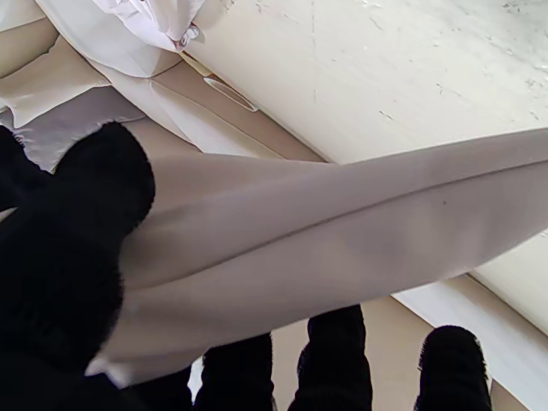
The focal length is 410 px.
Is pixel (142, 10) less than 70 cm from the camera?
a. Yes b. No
a.
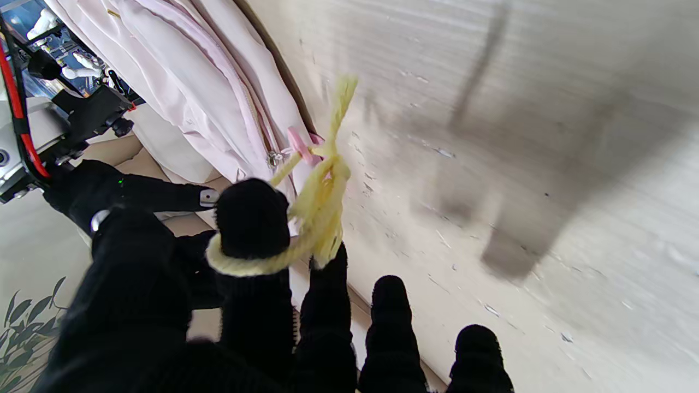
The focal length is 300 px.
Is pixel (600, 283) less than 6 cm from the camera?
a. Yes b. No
b.
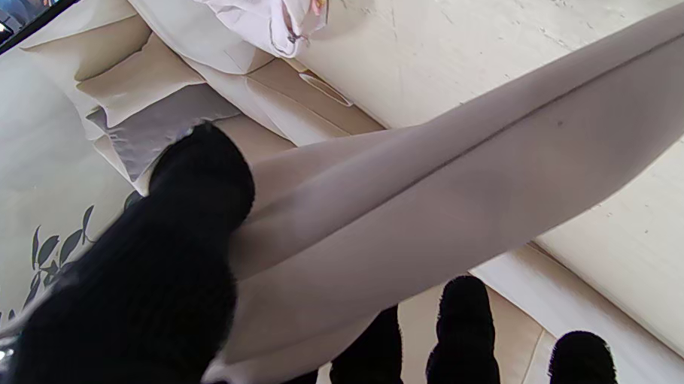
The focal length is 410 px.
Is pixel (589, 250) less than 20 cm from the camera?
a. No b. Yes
a.
